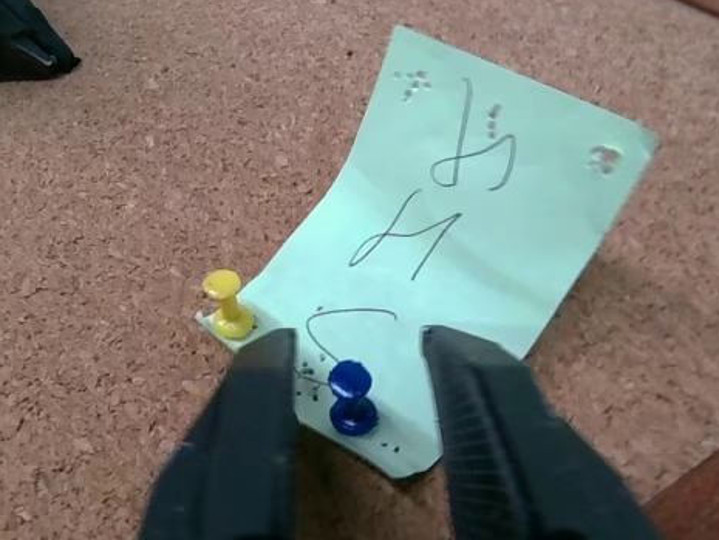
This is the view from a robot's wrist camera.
Q: Checking: how far is the point at (402,271) from my camera right now? Report lengths in cm. Reply in plain English.
A: 12.0 centimeters.
Q: Checking: how far is the green note seen at (469,237) from my camera right now? Report lengths in cm. Reply in plain English.
A: 11.6 centimeters.
Q: Checking: how far is the point at (320,502) from my camera right now? Report lengths in cm. Reply in plain English.
A: 9.4 centimeters.
Q: Checking: how far is the point at (173,116) from my camera right now? Report lengths in cm. Reply in plain English.
A: 15.8 centimeters.
Q: Checking: how far is the point at (246,105) from my camera right now? Report lengths in cm. Reply in plain English.
A: 15.9 centimeters.
Q: Checking: how far is the point at (552,355) from my camera right now? Report lengths in cm. Reply in plain English.
A: 11.2 centimeters.
Q: depth from camera for the point at (109,474)
Report lengths in cm. Reply in plain English.
A: The point at (109,474) sits about 9.7 centimeters away.
